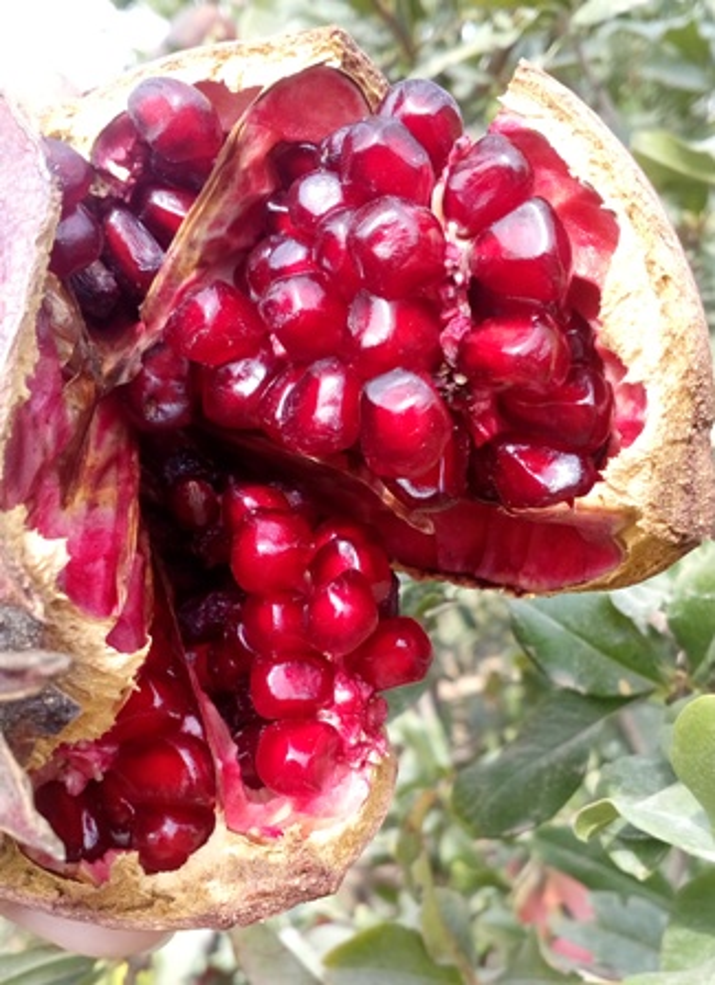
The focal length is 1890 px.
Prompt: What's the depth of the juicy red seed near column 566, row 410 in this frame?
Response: ~22.5 centimeters

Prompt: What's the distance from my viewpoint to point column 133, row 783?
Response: ~23.5 centimeters

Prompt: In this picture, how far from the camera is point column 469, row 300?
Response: ~22.8 centimeters

